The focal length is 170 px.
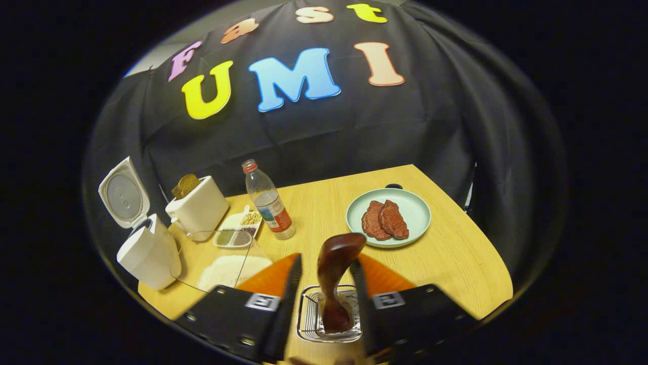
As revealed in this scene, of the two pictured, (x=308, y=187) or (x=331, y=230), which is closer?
(x=331, y=230)

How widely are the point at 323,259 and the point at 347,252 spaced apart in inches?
0.73

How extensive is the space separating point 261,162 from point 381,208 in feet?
1.741

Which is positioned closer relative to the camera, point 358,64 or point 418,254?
point 418,254

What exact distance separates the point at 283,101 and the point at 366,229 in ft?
1.937

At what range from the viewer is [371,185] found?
1.674ft

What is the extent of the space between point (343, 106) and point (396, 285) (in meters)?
0.641

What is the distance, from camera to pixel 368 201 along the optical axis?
0.415m

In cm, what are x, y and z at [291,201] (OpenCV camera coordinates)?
(-11.3, 5.9, 53.5)

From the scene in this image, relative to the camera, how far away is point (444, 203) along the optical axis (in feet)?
1.134

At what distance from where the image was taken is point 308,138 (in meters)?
0.620

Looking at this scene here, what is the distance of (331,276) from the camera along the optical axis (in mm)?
107

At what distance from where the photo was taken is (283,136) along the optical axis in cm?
61.3

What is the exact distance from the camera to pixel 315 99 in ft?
1.808

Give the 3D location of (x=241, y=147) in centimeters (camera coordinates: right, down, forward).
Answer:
(-36.3, -18.6, 62.5)

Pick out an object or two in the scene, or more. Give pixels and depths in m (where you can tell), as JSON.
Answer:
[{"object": "holder", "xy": [311, 320]}, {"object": "wooden spoon", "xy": [333, 276], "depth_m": 0.107}]

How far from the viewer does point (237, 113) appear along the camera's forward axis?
1.821ft

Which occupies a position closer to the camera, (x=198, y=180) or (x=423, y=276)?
(x=423, y=276)
